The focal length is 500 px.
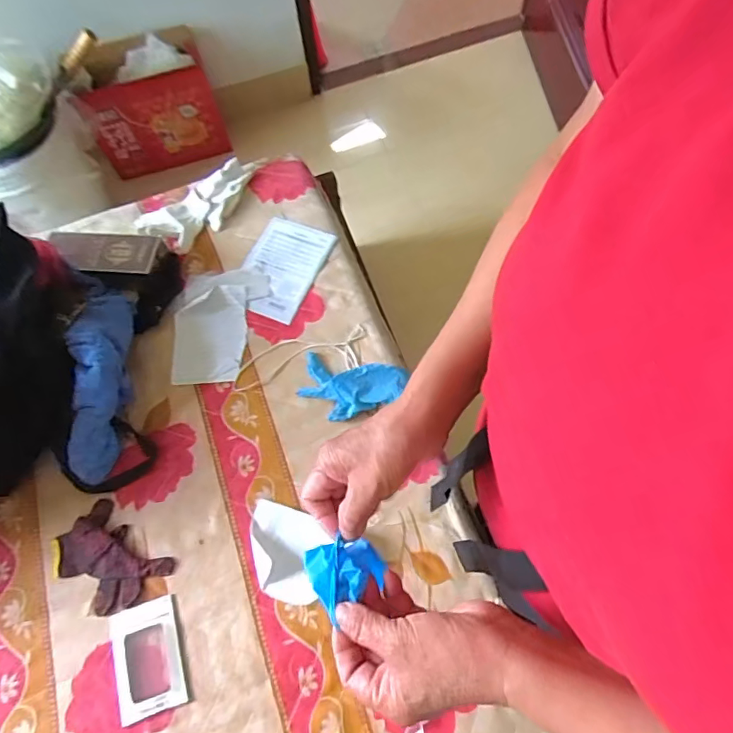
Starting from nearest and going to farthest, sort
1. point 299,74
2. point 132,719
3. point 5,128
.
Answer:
point 132,719 < point 5,128 < point 299,74

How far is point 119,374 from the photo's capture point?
0.81 meters

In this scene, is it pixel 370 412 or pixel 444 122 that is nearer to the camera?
pixel 370 412

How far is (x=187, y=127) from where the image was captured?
1.61 m

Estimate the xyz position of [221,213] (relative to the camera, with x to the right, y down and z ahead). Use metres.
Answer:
(-0.292, -0.307, 1.009)

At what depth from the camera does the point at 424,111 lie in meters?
1.77

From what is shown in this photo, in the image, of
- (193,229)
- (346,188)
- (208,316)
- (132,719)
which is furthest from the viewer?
(346,188)

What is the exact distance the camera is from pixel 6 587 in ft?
2.44

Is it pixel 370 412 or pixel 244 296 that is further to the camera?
pixel 244 296

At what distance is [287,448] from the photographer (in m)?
0.81

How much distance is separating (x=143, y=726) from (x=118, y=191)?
1571 millimetres

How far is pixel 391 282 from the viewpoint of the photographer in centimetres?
166.9

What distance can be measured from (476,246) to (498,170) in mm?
308

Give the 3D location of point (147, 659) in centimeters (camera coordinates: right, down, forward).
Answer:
(-30.2, 40.5, 69.2)

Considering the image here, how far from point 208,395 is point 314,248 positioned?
1.132 feet

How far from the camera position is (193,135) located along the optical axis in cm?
165.3

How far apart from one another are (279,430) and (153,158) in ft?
4.25

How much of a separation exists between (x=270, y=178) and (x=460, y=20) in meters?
1.75

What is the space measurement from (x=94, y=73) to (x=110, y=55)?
0.11m

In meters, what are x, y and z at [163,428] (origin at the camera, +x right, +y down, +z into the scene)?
(-0.339, 0.103, 0.838)

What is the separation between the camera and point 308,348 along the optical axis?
2.886ft

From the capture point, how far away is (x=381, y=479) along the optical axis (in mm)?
340
